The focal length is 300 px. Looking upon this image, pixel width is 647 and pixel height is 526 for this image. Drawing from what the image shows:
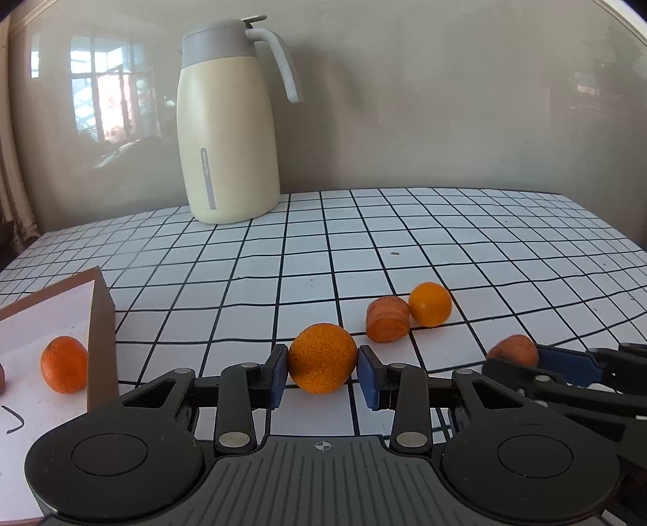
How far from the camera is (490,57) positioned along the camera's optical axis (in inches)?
14.58

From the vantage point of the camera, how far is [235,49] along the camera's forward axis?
27.6 centimetres

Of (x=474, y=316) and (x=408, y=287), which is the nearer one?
(x=474, y=316)

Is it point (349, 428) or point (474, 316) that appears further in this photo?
point (474, 316)

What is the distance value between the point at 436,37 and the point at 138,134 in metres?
0.547

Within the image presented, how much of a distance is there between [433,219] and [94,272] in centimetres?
38.6

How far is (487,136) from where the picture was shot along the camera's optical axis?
0.454 meters

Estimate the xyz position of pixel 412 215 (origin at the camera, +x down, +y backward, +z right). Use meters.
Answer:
(-0.085, -0.380, 0.116)

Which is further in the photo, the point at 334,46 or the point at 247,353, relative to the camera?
the point at 334,46

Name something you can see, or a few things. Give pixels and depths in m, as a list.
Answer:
- dimpled round orange (322, 358): 0.132 m

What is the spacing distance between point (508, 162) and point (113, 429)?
25.61 inches

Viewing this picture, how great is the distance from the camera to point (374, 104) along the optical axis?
42.9cm

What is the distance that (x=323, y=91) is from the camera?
1.365 feet

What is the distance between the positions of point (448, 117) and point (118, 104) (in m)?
0.593

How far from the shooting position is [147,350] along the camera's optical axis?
197 millimetres

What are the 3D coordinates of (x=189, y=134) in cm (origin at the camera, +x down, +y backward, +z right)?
(-18.2, -31.9, -16.6)

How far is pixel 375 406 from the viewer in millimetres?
101

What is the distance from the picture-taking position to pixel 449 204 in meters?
0.416
